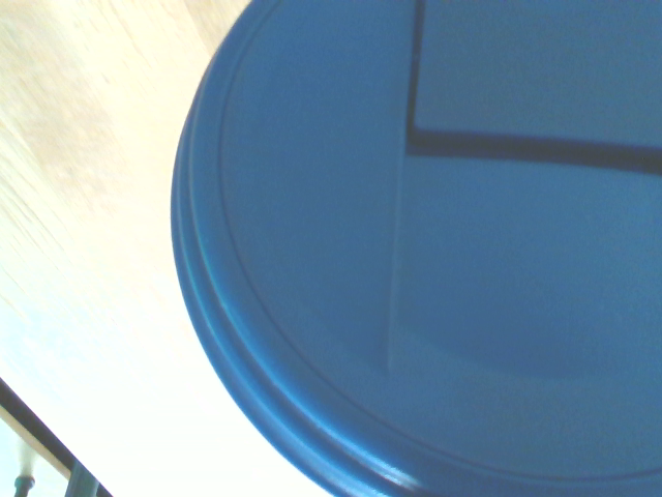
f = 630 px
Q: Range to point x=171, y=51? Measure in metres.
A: approx. 0.311 m
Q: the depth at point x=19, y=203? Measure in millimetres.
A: approx. 355 mm
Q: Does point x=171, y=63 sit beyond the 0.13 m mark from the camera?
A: yep
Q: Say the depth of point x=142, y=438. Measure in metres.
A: approx. 0.514 m
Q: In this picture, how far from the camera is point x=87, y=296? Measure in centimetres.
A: approx. 41.0 cm
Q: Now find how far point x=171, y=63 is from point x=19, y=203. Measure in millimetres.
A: approx. 123 mm
